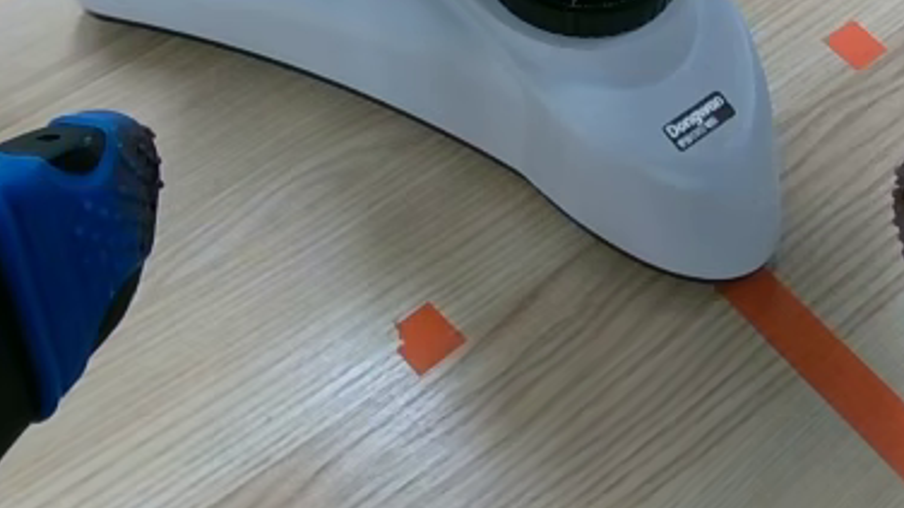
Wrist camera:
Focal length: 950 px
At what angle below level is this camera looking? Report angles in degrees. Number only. 62
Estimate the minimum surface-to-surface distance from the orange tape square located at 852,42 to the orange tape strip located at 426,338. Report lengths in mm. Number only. 198
